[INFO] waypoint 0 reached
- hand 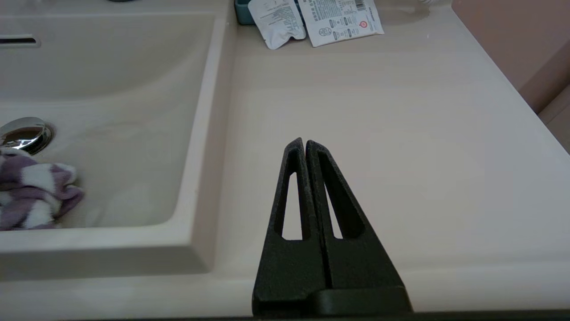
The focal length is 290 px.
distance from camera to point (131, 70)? Around 43.0 centimetres
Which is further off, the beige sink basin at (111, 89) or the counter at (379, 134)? The beige sink basin
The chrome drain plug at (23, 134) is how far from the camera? Around 40.4 centimetres
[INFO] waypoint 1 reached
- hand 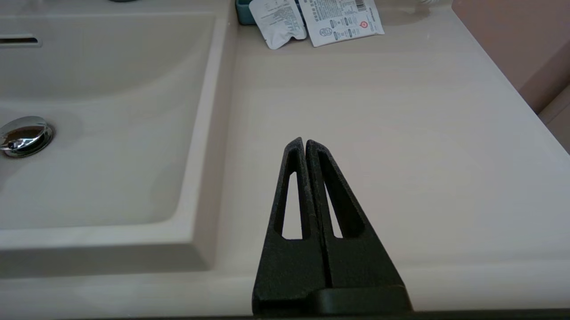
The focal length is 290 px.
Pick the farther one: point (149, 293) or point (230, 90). Point (230, 90)
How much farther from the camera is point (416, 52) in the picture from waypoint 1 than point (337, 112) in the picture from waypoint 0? 7.0 centimetres
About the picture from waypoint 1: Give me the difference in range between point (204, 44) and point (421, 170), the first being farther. Around 10.4 centimetres
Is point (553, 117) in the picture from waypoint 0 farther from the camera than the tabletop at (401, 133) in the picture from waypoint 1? Yes
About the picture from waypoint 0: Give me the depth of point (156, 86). Around 43.9 centimetres
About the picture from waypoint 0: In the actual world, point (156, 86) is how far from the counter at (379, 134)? Around 33.8 centimetres
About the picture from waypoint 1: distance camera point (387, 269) Around 7.2 centimetres
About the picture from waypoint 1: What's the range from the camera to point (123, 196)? Around 33.8 centimetres
